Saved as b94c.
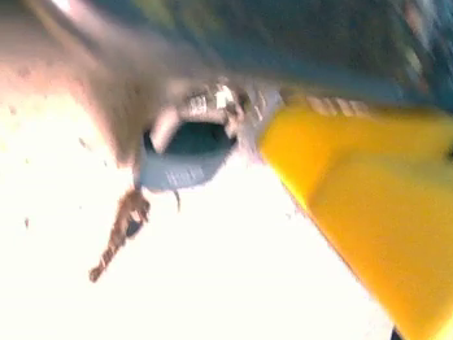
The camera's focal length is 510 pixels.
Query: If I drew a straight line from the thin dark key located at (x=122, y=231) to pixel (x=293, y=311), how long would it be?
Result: 176mm
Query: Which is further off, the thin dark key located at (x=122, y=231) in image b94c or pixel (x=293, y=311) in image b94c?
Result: pixel (x=293, y=311) in image b94c
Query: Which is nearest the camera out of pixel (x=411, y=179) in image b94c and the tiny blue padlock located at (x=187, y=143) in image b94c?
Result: pixel (x=411, y=179) in image b94c
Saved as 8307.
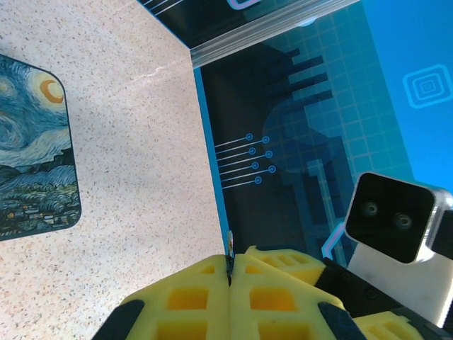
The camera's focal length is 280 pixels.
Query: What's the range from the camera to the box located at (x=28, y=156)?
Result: 193mm
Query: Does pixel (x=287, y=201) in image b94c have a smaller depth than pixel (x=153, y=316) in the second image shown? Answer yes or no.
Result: no
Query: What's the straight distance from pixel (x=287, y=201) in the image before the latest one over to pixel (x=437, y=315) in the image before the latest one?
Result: 168mm
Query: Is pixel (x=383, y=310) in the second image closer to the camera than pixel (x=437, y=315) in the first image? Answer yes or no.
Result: no
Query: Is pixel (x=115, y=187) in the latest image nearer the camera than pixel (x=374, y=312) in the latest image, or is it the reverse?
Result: pixel (x=374, y=312) in the latest image
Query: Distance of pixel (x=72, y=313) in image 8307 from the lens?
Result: 271mm
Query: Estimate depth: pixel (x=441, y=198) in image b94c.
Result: 96mm
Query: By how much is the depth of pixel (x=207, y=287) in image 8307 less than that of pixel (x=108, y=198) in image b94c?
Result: 74mm
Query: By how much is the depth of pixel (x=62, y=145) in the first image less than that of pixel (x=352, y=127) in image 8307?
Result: 473mm
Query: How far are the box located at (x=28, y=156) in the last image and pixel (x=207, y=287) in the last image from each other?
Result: 187mm
